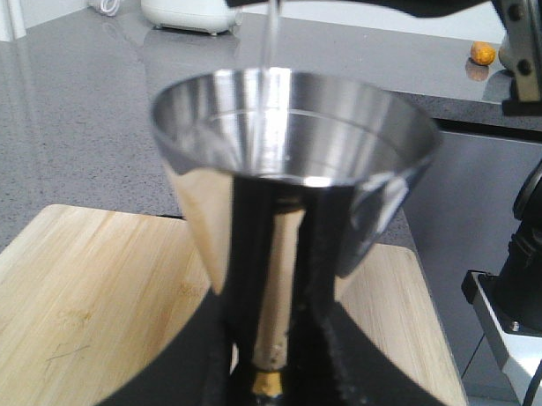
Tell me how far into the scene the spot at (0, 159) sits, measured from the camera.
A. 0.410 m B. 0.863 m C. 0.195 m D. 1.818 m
A. 0.410 m
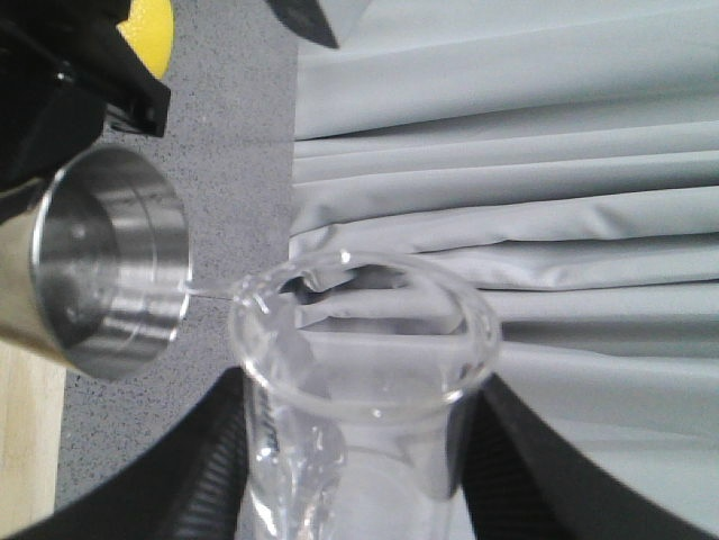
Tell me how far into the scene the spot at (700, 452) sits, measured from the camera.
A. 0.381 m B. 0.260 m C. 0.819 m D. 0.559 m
D. 0.559 m
